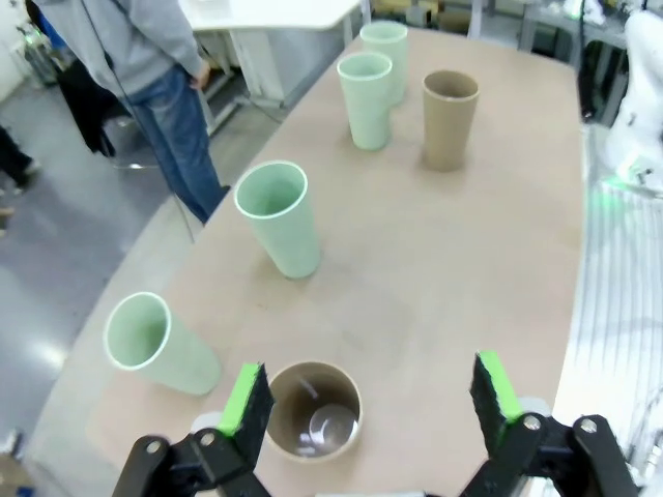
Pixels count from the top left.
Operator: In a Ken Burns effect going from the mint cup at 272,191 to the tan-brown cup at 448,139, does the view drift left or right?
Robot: right
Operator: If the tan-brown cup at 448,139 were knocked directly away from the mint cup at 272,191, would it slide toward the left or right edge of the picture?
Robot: right
